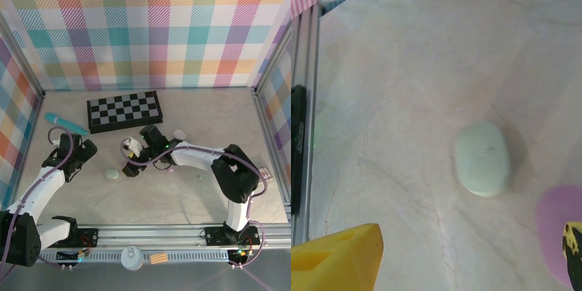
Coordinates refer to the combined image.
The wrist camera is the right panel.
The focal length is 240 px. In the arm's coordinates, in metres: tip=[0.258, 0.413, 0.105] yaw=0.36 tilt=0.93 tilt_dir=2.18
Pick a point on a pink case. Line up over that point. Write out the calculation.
Pink case: at (565, 206)
Where the gripper would land: (512, 245)
Error right in the picture ~ 0.038 m
Error up in the picture ~ 0.020 m
Picture right, in the arm's axes = (cos(yaw), sin(yaw)) = (cos(0.36), sin(0.36)) = (0.936, 0.352)
Picture up, in the arm's axes = (-sin(yaw), cos(yaw)) = (-0.352, 0.936)
Move = error right * picture right + error up * picture up = 0.038 * (0.936, 0.352) + 0.020 * (-0.352, 0.936) = (0.029, 0.032) m
Goal = tip + move = (0.258, 0.413) + (0.029, 0.032) = (0.287, 0.445) m
Length of the move = sqrt(0.029**2 + 0.032**2) = 0.043 m
Lined up before the move (within 0.02 m)? 0.043 >= 0.02, so no
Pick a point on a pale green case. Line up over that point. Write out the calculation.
Pale green case: at (482, 159)
Where the gripper would land: (512, 245)
Error right in the picture ~ -0.013 m
Error up in the picture ~ 0.058 m
Picture right, in the arm's axes = (cos(yaw), sin(yaw)) = (cos(0.36), sin(0.36)) = (0.936, 0.352)
Picture up, in the arm's axes = (-sin(yaw), cos(yaw)) = (-0.352, 0.936)
Move = error right * picture right + error up * picture up = -0.013 * (0.936, 0.352) + 0.058 * (-0.352, 0.936) = (-0.033, 0.050) m
Goal = tip + move = (0.258, 0.413) + (-0.033, 0.050) = (0.225, 0.463) m
Length of the move = sqrt((-0.033)**2 + 0.050**2) = 0.060 m
Lined up before the move (within 0.02 m)? 0.060 >= 0.02, so no
